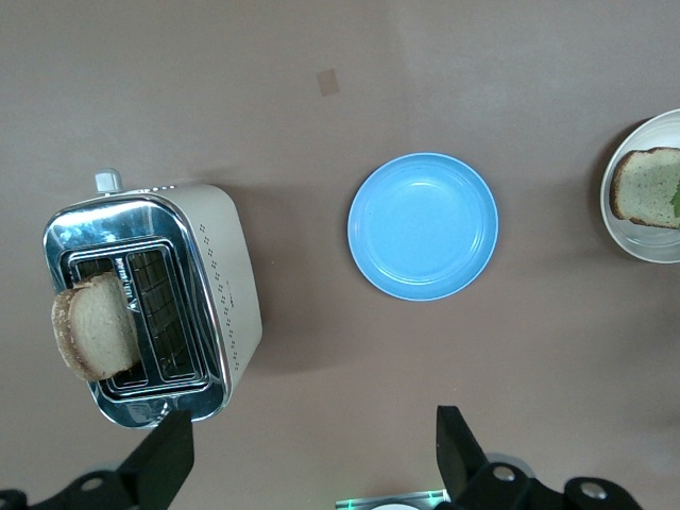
In the depth comparison of the toaster at 171,241 and the blue plate at 423,213, the closer one is the toaster.
In reality, the blue plate at 423,213 is 19.7cm wide.
Along the camera's viewing axis, the slice at 96,332 is 39.2cm out.
